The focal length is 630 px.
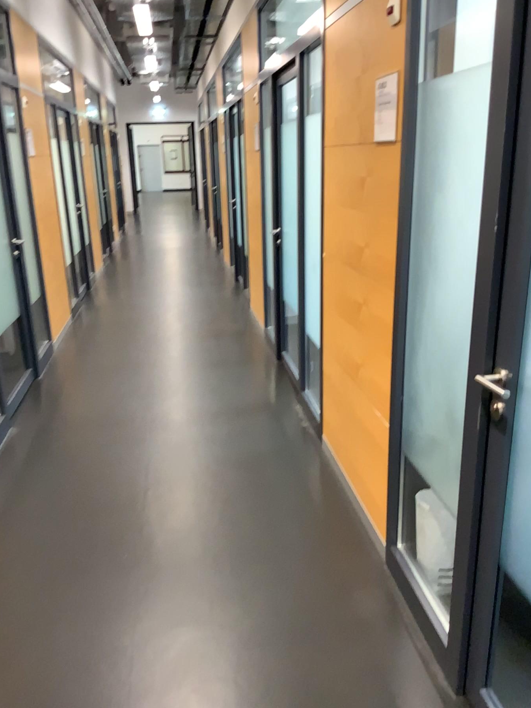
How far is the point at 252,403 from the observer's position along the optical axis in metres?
4.06

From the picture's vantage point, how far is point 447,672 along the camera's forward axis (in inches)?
72.6

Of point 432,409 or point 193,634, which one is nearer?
point 432,409

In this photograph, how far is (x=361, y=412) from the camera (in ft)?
8.75

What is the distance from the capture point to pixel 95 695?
74.8 inches

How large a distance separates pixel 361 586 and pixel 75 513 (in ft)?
4.43

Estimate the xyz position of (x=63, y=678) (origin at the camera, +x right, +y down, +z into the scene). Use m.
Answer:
(-0.63, 1.01, 1.96)

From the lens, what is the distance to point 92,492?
10.1ft

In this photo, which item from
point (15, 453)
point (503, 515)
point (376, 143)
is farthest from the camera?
point (15, 453)

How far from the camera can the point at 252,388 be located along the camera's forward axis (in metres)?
4.29

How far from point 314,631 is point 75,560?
1.03 meters

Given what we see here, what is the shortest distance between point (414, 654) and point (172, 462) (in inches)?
65.9

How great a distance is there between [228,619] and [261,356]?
2837mm

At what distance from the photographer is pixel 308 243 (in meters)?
3.66

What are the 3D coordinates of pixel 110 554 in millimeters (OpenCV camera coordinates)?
(-636, 821, 2579)

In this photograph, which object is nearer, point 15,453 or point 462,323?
point 462,323

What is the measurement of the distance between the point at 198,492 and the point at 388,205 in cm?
160

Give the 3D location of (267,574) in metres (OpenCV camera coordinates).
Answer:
(0.01, 0.85, 2.42)

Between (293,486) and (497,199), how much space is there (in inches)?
76.8

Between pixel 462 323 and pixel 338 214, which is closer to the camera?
pixel 462 323

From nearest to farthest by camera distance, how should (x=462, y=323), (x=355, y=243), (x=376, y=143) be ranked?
(x=462, y=323) < (x=376, y=143) < (x=355, y=243)

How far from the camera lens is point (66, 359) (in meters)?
4.92

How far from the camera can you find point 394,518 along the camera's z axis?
7.92 feet
